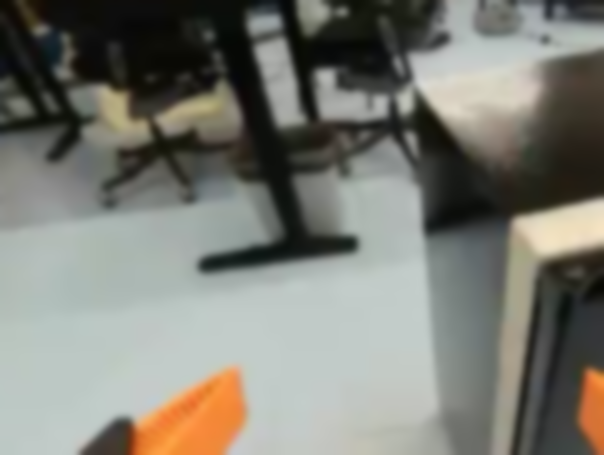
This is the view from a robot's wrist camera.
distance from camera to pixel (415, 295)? 1.33m.
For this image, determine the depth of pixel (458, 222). 0.46m.
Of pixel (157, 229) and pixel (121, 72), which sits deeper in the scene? Pixel (157, 229).
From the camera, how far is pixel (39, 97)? 3.53m.
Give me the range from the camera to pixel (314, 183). 1.52m.
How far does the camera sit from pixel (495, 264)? 0.37m.
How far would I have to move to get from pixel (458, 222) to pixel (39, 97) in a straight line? 3.67m.
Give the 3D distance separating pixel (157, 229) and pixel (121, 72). 0.61m.
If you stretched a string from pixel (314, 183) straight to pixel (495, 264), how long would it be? 1.17m.
